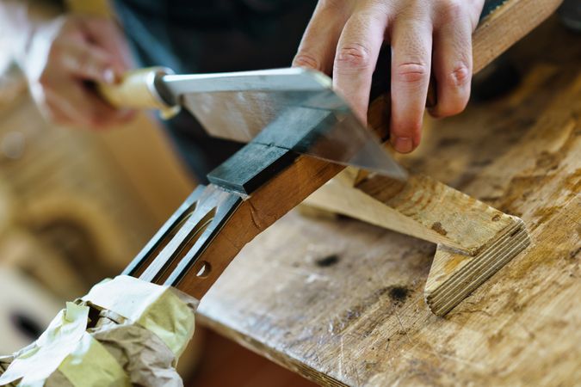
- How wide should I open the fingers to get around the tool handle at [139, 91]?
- That'd be about 3.0 cm.
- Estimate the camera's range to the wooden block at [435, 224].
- Somewhere near 53.0 cm.
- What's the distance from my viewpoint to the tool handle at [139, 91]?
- The depth is 66.6 cm.
